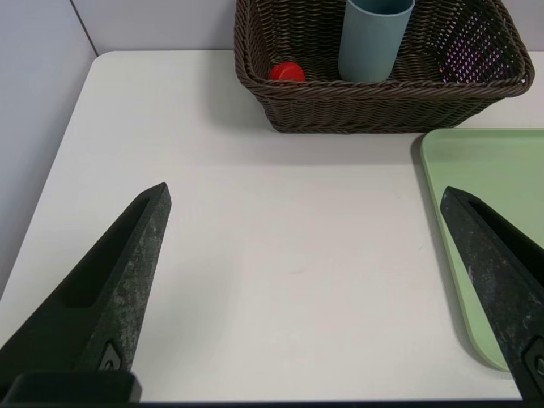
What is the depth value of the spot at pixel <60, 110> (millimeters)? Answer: 472 mm.
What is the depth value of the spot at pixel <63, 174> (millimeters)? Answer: 419 mm.
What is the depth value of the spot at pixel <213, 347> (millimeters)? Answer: 317 mm.
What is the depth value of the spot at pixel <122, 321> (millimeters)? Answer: 82 mm.
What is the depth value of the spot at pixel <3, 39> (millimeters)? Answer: 376 mm.
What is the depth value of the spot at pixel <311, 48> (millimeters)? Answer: 500 mm.
